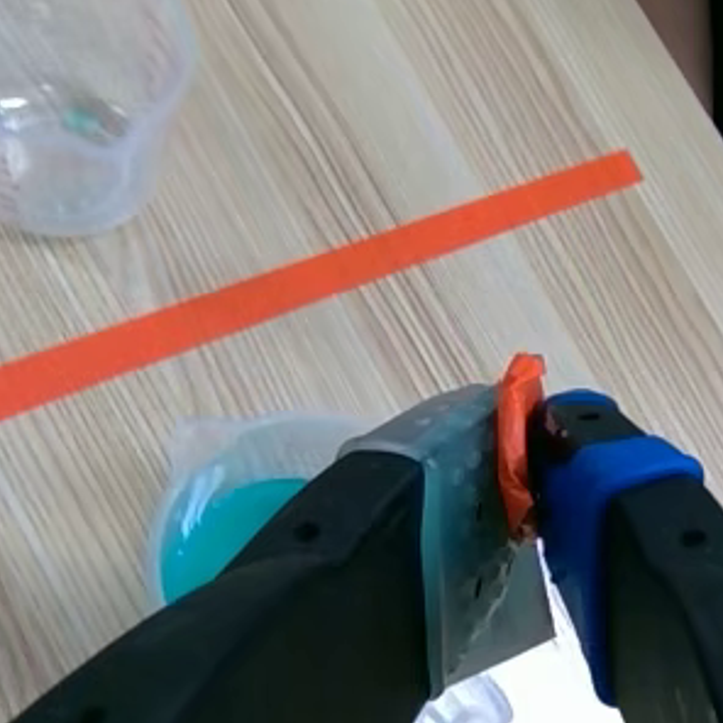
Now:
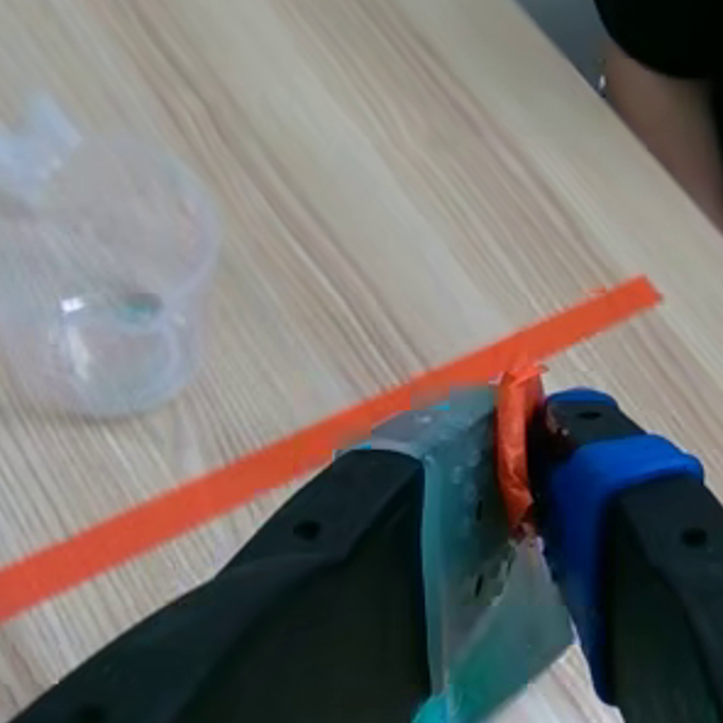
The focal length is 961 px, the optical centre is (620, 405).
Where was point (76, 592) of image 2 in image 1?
[12, 424]
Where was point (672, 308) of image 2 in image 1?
[650, 187]
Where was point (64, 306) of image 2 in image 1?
[2, 105]
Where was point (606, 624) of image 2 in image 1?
on the gripper
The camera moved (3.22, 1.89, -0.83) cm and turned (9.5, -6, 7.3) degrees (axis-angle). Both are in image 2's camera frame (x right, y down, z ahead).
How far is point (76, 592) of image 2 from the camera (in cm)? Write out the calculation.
Same point in image 1: (12, 424)
Lens distortion: too large to triangulate
Estimated depth ~ 37.1 cm
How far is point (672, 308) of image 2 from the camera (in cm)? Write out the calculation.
Same point in image 1: (650, 187)
Lens distortion: small
With the camera's turn undone = (650, 187) rotated by (-9.5, 6, -7.3) degrees = (732, 340)
Disparity in x = 732 - 672 = 60 px
Pixels from centre = 732 - 620 = 112 px
Depth = (focal length * move right - pixels from centre * move ahead) / disparity = (961 * 3.22 - 112 * (-0.83)) / 60 = (3094.42 - (-92.96)) / 60 = 3187.38 / 60 = 53.1 cm
